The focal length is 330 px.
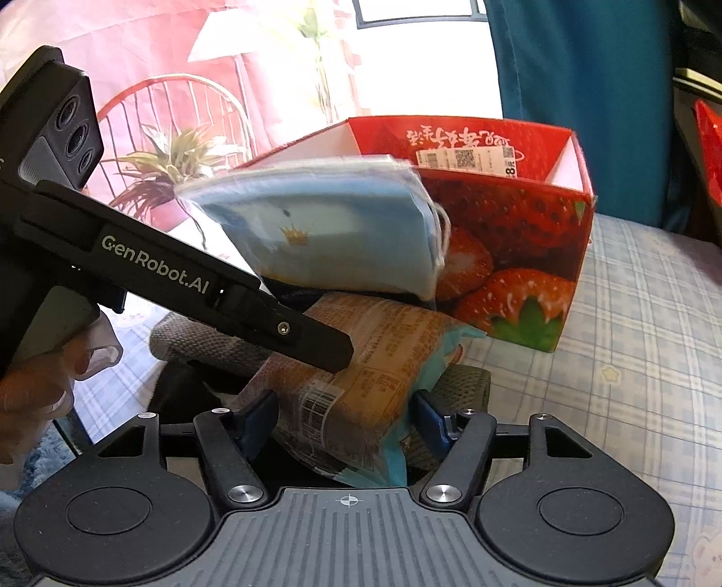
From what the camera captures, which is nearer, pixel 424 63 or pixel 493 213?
pixel 493 213

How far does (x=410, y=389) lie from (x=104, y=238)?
123 mm

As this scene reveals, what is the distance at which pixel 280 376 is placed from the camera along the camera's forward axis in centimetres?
15.1

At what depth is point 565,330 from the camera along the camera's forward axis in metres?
0.236

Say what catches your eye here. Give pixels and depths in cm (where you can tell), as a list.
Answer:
- brown snack packet [361,375]: 14.0 cm
- teal curtain [582,67]

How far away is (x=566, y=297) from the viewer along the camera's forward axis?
0.187 meters

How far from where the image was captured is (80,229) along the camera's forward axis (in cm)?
7.5

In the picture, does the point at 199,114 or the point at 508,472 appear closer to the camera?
the point at 508,472

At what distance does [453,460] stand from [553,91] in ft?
1.700

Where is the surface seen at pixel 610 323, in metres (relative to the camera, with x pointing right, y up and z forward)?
(0.233, -0.007, 0.228)

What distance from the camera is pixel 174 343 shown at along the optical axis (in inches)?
9.99

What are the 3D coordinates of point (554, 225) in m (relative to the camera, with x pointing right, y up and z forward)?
(0.122, 0.052, 0.164)

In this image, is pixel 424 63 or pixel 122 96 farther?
pixel 424 63

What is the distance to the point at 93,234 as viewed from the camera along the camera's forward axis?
3.03 inches

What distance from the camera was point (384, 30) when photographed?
1462 mm

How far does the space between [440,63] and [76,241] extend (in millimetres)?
2133

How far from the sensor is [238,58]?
1.829 feet

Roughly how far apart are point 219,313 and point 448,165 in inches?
14.93
